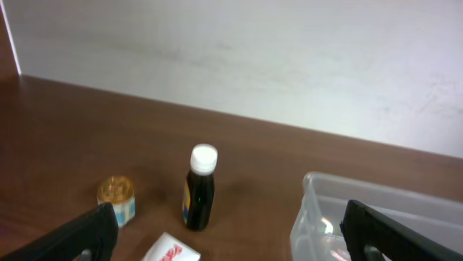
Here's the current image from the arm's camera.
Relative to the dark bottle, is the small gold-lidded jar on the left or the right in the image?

left

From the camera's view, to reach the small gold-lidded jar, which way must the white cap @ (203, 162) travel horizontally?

left

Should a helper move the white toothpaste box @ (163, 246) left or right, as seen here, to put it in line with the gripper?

right

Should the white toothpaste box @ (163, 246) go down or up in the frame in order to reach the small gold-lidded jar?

up

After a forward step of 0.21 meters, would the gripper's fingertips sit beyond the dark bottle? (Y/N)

Y

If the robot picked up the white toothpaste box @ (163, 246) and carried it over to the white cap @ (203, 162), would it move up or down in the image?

up

